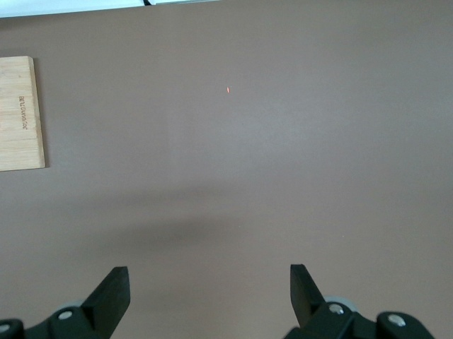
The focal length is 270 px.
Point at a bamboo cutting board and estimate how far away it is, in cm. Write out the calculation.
Location: (21, 138)
Endpoints: (14, 57), (22, 168)
Apparent size = √((22 − 14)² + (168 − 57)²) = 111 px
Actual size ≈ 23.5 cm
Distance = focal length × actual size ÷ apparent size = 270 × 23.5 ÷ 111 = 57.2 cm
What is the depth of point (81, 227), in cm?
60.5
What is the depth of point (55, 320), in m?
0.100
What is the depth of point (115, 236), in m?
0.606
